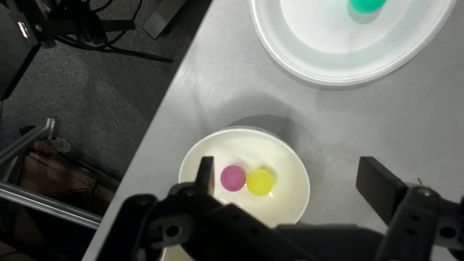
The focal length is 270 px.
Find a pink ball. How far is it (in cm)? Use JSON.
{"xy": [232, 174], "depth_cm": 40.0}
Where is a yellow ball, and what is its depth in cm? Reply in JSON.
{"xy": [260, 180], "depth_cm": 39.3}
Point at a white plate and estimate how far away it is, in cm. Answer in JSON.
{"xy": [339, 46], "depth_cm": 34.3}
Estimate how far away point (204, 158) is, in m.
0.150
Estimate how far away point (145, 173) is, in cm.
46.5
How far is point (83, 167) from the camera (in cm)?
141.0
